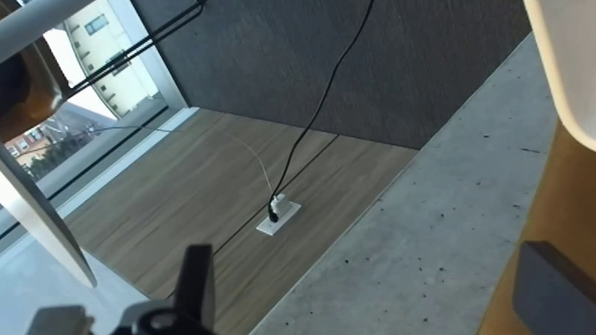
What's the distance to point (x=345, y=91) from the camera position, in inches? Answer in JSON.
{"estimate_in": 71.9}

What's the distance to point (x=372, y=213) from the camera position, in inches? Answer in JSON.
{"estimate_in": 27.4}

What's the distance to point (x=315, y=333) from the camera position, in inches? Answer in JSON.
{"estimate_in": 23.0}

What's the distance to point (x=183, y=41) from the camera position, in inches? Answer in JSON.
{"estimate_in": 93.5}

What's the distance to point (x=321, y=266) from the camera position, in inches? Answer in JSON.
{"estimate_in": 26.0}

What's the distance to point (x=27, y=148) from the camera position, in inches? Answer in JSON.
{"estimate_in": 100.4}

